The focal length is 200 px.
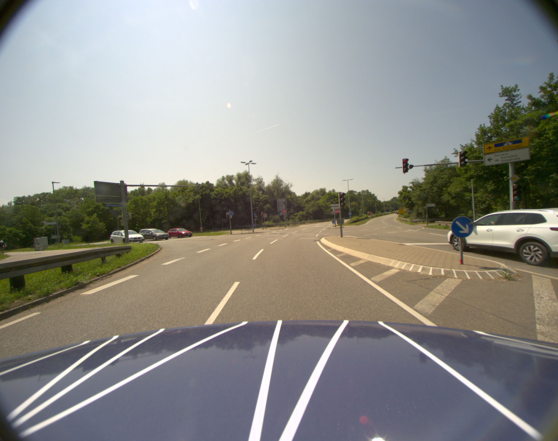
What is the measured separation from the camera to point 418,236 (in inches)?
570

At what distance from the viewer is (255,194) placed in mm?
57867

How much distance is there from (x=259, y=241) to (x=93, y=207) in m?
70.0

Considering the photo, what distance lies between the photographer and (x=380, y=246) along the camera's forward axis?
9994mm

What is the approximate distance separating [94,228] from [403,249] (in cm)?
7349

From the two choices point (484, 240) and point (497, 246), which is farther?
point (484, 240)

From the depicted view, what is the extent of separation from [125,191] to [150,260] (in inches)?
468

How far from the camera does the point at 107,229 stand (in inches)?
2237

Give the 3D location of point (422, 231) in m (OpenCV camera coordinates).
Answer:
(13.93, 0.86, 19.11)

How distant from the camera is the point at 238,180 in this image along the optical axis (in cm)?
7128

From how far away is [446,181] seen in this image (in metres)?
30.9

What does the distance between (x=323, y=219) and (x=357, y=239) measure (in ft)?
196

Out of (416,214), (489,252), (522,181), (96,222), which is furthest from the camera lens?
(96,222)

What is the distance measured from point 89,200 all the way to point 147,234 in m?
60.1

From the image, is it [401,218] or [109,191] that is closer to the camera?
[109,191]

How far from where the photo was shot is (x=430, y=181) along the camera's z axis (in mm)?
33939

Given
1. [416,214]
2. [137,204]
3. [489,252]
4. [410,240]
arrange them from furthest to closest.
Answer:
[137,204] > [416,214] > [410,240] > [489,252]

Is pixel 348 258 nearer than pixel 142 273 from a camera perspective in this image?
No

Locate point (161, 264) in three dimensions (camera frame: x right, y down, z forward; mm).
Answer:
(-4838, 1719, 8025)

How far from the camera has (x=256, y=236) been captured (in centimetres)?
2188

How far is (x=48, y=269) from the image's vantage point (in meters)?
4.64

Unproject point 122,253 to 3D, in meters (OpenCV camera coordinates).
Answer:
(-6.85, 1.35, 8.51)

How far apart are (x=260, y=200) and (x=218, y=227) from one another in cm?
1540
